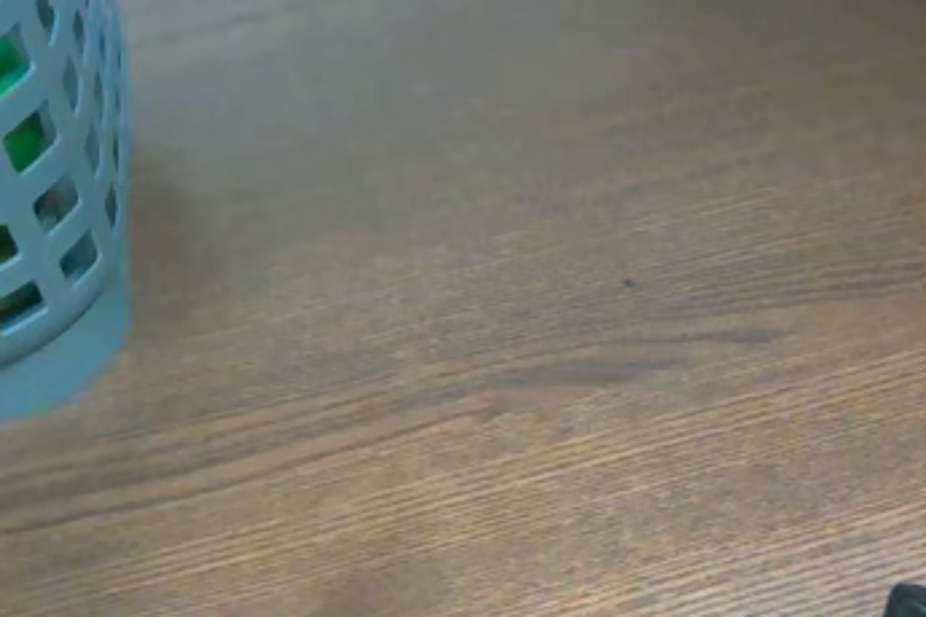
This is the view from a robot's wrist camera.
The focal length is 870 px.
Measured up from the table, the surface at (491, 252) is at 0 cm.
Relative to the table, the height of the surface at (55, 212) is 6 cm.
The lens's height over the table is 23 cm.
